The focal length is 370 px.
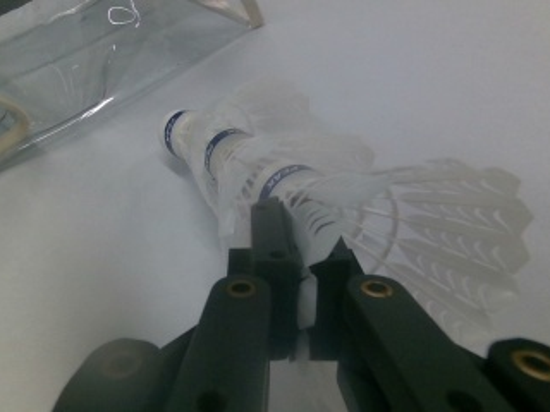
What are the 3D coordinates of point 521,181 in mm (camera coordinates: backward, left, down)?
(-164, -104, -11)

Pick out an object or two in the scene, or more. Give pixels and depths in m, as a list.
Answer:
- white feathers (336, 194): 0.130 m

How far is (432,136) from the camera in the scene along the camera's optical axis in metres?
0.19

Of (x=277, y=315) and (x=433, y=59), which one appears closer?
(x=277, y=315)

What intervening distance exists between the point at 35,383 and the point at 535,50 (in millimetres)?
294

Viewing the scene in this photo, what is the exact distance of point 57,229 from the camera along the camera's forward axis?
184 mm

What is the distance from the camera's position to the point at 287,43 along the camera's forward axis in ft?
0.86

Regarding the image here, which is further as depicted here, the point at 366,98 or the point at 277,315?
the point at 366,98

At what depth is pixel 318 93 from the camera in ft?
0.73

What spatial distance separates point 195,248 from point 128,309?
3.8cm

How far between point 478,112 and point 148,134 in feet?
0.59

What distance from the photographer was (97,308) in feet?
0.50

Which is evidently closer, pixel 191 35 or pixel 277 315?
pixel 277 315

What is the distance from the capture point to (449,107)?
199 millimetres

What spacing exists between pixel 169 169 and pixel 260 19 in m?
0.15

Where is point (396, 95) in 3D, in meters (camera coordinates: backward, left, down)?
(-0.211, -0.067, -0.061)

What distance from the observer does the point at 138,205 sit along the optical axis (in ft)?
0.61

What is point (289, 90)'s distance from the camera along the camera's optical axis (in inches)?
8.86
